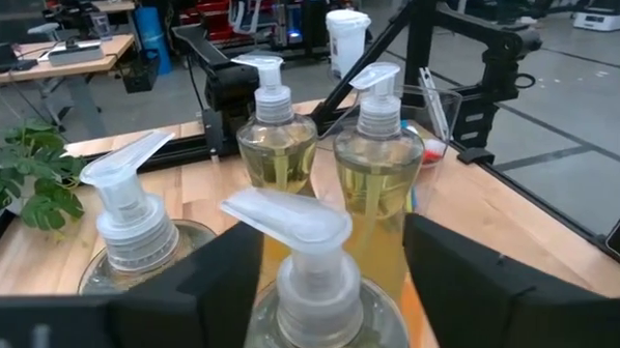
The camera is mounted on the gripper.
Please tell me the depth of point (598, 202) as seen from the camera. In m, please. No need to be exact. 1.75 metres, roughly.
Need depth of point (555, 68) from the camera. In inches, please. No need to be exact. That's 140 inches.
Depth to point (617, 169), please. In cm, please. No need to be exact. About 200 centimetres from the camera.
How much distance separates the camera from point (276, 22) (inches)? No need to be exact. Close to 158 inches.
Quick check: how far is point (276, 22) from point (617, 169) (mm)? That's roughly 3504 millimetres.
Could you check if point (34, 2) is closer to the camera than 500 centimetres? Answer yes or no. Yes
